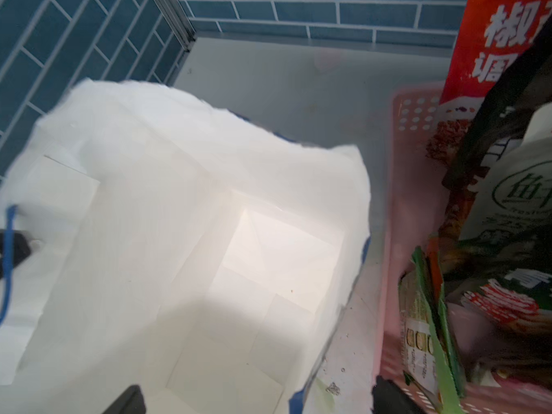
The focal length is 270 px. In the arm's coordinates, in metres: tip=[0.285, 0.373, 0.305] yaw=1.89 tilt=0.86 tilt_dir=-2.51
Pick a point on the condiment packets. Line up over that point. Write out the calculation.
Condiment packets: at (535, 194)
Where the gripper would land: (327, 353)
Gap right in the picture ≈ 0.164 m
Gap up in the picture ≈ 0.107 m
Picture right, in the arm's axes = (cos(yaw), sin(yaw)) = (cos(1.89), sin(1.89)) = (-0.314, 0.949)
Picture up, in the arm's axes = (-sin(yaw), cos(yaw)) = (-0.949, -0.314)
Move = gap right × picture right + gap up × picture up = 0.164 × (-0.314, 0.949) + 0.107 × (-0.949, -0.314) = (-0.153, 0.122) m
Target = tip + move = (0.285, 0.373) + (-0.153, 0.122) = (0.132, 0.495) m
Distance to move = √((-0.153)² + 0.122²) = 0.196 m
Lined up already (within 0.02 m)? 0.196 ≥ 0.02, so no
